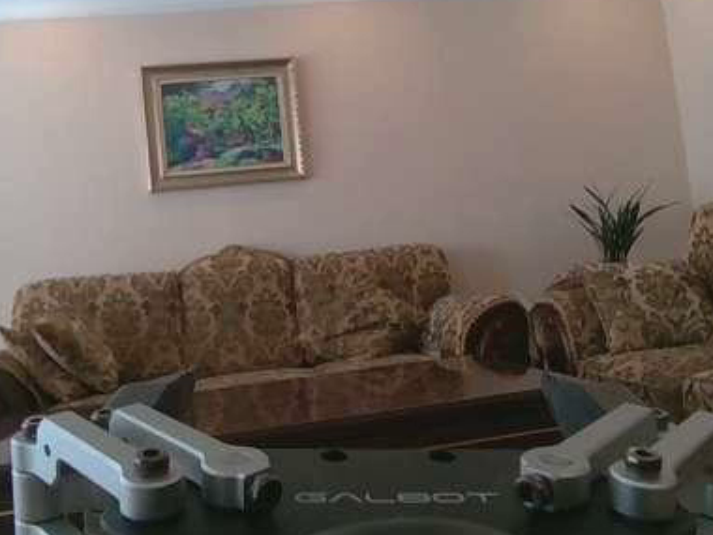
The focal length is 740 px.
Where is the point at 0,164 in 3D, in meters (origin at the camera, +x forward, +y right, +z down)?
(3.370, -1.678, -0.486)

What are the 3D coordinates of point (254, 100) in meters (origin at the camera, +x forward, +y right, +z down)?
(3.582, -0.509, -0.829)

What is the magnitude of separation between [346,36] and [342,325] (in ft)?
5.007

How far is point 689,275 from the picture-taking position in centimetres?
259.5

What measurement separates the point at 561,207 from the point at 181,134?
1.986m

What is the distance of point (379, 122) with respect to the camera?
3.707 m

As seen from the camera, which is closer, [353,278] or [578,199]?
[353,278]

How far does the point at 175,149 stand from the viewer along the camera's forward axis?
11.527ft

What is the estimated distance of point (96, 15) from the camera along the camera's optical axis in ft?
11.411

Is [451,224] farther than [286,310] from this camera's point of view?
Yes

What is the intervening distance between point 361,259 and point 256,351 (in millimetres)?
630

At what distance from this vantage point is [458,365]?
2.392 meters

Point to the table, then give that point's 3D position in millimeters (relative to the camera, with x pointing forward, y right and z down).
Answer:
[308,410], at (1732, -113, 331)

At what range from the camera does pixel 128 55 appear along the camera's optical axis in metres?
3.498

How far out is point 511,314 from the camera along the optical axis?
2837mm

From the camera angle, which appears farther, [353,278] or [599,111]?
[599,111]

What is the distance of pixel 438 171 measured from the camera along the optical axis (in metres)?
3.748

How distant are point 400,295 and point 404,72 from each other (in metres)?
1.207
